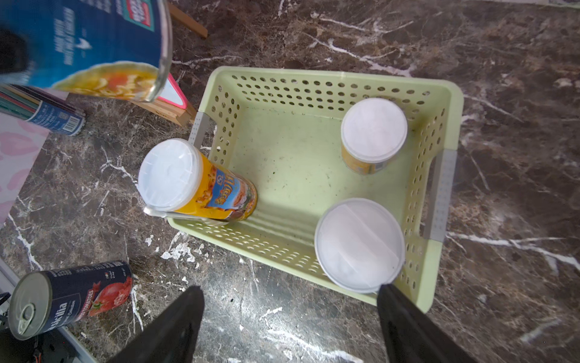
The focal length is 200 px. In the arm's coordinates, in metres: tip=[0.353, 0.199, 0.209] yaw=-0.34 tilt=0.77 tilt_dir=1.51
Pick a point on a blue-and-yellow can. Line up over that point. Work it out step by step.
Blue-and-yellow can: pixel (94, 41)
Spot straight below the gripper: (320, 266)
Gap right in the image ≈ -0.097 m
Gap up in the image ≈ 0.118 m
Image right, in the arm's axes = (cos(yaw), sin(yaw)) = (cos(-0.34), sin(-0.34)) = (0.943, -0.333)
Image up, in the arm's axes = (-sin(yaw), cos(yaw)) = (0.333, 0.943)
Move = gap right × image right + gap up × image up = -0.097 × (0.943, -0.333) + 0.118 × (0.333, 0.943) = (-0.052, 0.144) m
Goal = tip + move = (0.353, 0.199) + (-0.052, 0.144) = (0.301, 0.343) m
Length of the move = √((-0.052)² + 0.144²) = 0.153 m
Lined up already (within 0.02 m)? 0.153 ≥ 0.02, so no
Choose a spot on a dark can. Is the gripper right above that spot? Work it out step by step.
Dark can: pixel (69, 295)
Spot straight below the gripper: (320, 266)
Gap right in the image ≈ -0.331 m
Gap up in the image ≈ -0.045 m
Image right, in the arm's axes = (cos(yaw), sin(yaw)) = (cos(-0.34), sin(-0.34)) = (0.943, -0.333)
Image up, in the arm's axes = (-sin(yaw), cos(yaw)) = (0.333, 0.943)
Move = gap right × image right + gap up × image up = -0.331 × (0.943, -0.333) + (-0.045) × (0.333, 0.943) = (-0.327, 0.068) m
Goal = tip + move = (0.353, 0.199) + (-0.327, 0.068) = (0.026, 0.267) m
Length of the move = √((-0.327)² + 0.068²) = 0.334 m
Lined up (within 0.02 m)? 0.334 ≥ 0.02, so no
